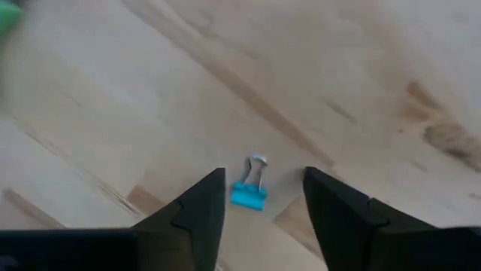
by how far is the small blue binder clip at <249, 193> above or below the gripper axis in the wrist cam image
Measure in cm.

Down: 1 cm.

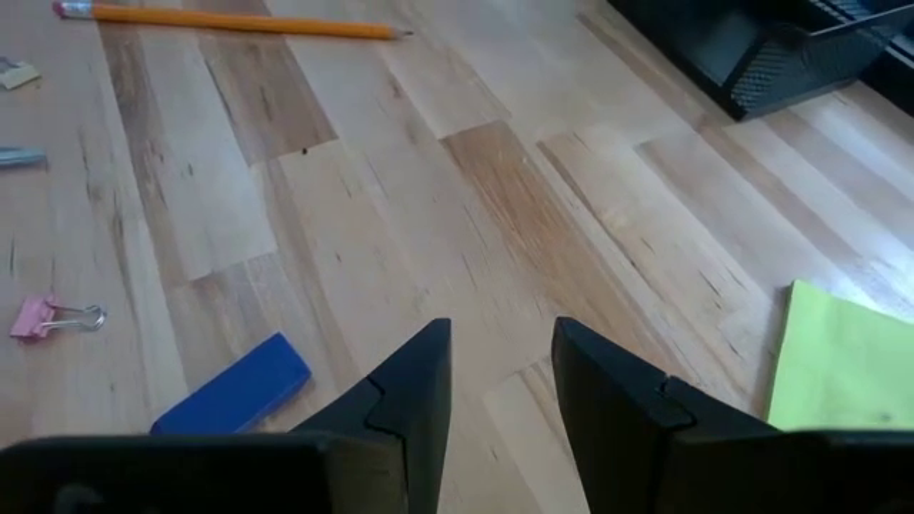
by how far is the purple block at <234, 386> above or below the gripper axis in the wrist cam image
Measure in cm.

Down: 4 cm.

